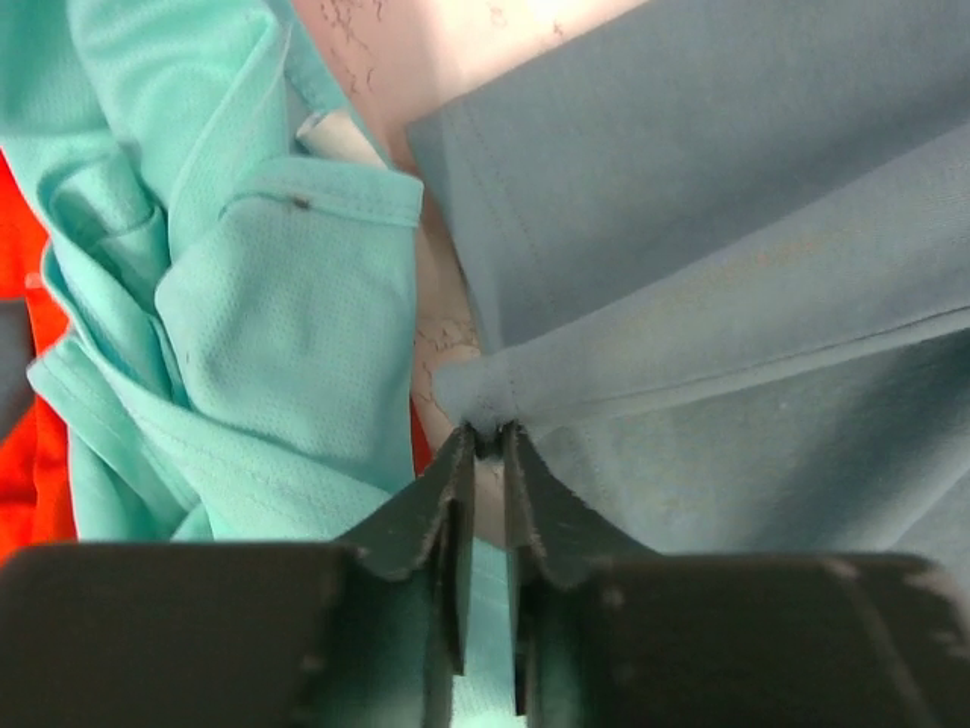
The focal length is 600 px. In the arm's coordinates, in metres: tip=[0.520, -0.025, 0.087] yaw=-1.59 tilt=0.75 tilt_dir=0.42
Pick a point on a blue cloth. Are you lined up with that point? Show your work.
Blue cloth: pixel (228, 378)
Where the gripper would land if it went straight down: (494, 434)
Offset right in the picture ≈ -0.049 m
Offset up in the picture ≈ 0.019 m
Picture right, in the arm's axes = (cos(yaw), sin(yaw)) = (cos(-1.59), sin(-1.59)) = (-0.019, -1.000)
Picture up, in the arm's axes = (-sin(yaw), cos(yaw)) = (1.000, -0.019)
Move = offset right × picture right + offset up × picture up = -0.049 × (-0.019, -1.000) + 0.019 × (1.000, -0.019) = (0.020, 0.049) m
Target = tip + move = (0.520, -0.025) + (0.020, 0.049) = (0.540, 0.024) m
Length of the move = √(0.020² + 0.049²) = 0.053 m
Lined up (within 0.02 m)? 0.053 ≥ 0.02, so no
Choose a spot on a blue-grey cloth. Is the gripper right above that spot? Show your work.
Blue-grey cloth: pixel (705, 205)
Where the gripper would land if it went straight down: (494, 434)
Offset right in the picture ≈ 0.046 m
Offset up in the picture ≈ 0.059 m
Picture right, in the arm's axes = (cos(yaw), sin(yaw)) = (cos(-1.59), sin(-1.59)) = (-0.019, -1.000)
Picture up, in the arm's axes = (-sin(yaw), cos(yaw)) = (1.000, -0.019)
Move = offset right × picture right + offset up × picture up = 0.046 × (-0.019, -1.000) + 0.059 × (1.000, -0.019) = (0.058, -0.047) m
Target = tip + move = (0.520, -0.025) + (0.058, -0.047) = (0.578, -0.072) m
Length of the move = √(0.058² + (-0.047)²) = 0.075 m
Lined up (within 0.02 m)? 0.075 ≥ 0.02, so no
